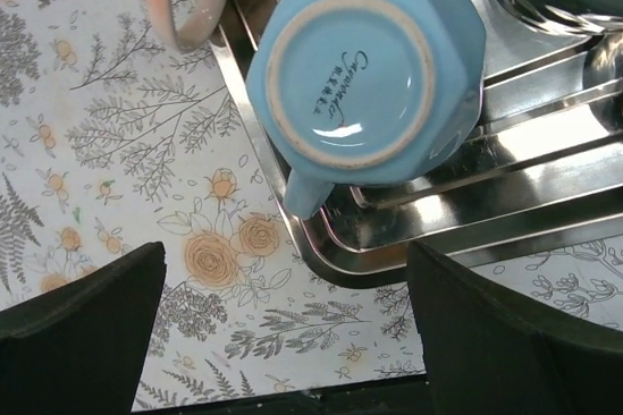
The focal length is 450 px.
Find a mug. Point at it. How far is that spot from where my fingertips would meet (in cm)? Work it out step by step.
Where the fingertips would meet: at (284, 255), depth ≈ 14.9 cm
Mug: at (364, 82), depth ≈ 12.2 cm
Ahead = object depth - fingertip depth = 12.2 - 14.9 = -2.7 cm
Right of the fingertips ≈ 2.2 cm
Down from the fingertips ≈ -5.1 cm
Straight-line distance = √(ahead² + right² + down²) = √((-2.7)² + 2.2² + (-5.1)²) = 6.2 cm
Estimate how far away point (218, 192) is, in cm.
27.7
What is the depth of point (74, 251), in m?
0.333
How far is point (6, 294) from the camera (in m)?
0.374
